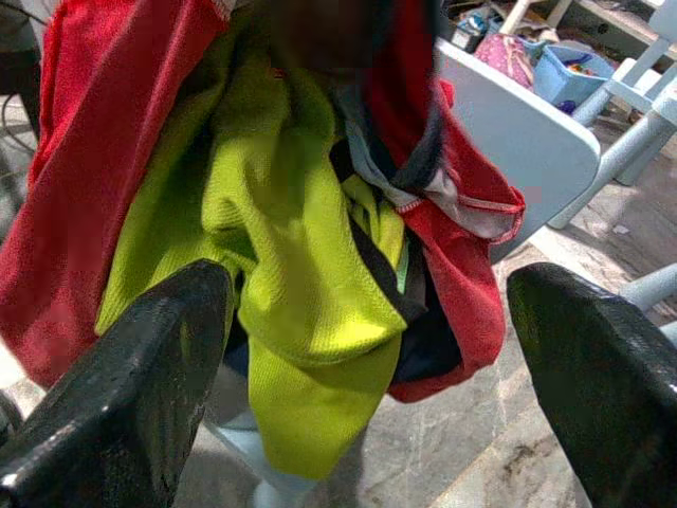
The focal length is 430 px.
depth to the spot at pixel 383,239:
22.0 cm
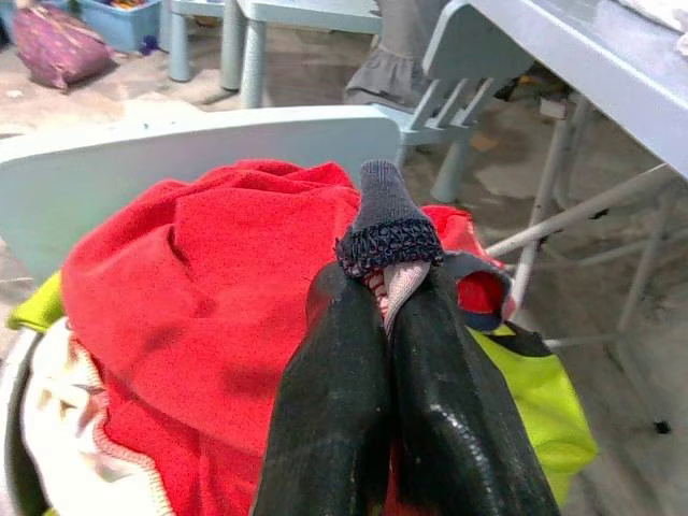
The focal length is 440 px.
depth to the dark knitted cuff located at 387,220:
7.8 cm
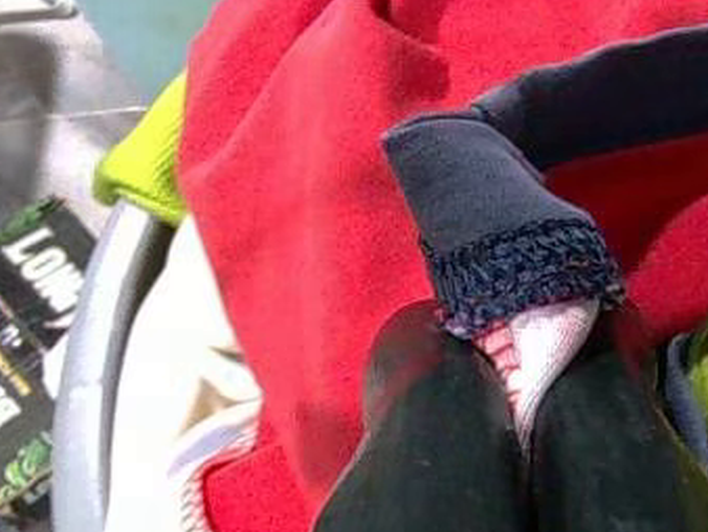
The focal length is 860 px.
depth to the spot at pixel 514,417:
7.0 cm
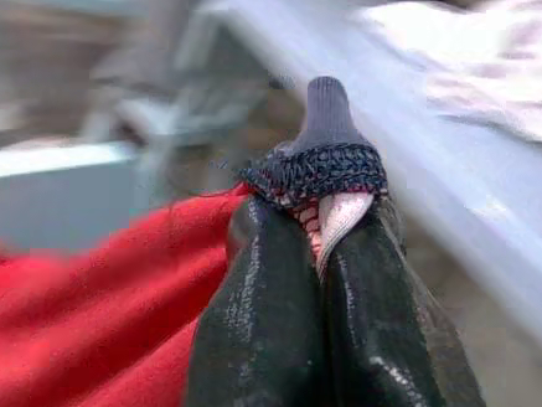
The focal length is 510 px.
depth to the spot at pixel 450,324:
6.3 cm
